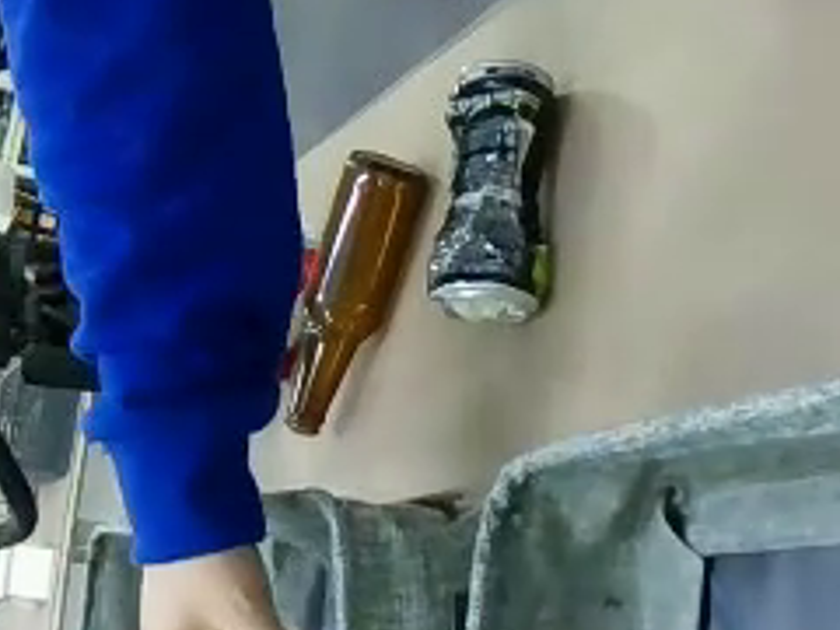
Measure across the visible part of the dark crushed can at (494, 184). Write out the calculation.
True size: about 13.5 cm
Edge pixels: (486, 319), (503, 64)
Apparent size = sqrt((503 - 486)^2 + (319 - 64)^2) = 256 px
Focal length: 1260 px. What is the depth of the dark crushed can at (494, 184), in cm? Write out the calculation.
Distance = focal length * true size / apparent size = 1260 * 13.5 / 256 = 66.4 cm
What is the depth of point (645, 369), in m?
0.561
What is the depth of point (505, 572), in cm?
48.2
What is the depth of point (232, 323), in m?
0.557
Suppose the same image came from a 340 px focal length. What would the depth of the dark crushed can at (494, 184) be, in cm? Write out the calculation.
Distance = focal length * true size / apparent size = 340 * 13.5 / 256 = 17.9 cm
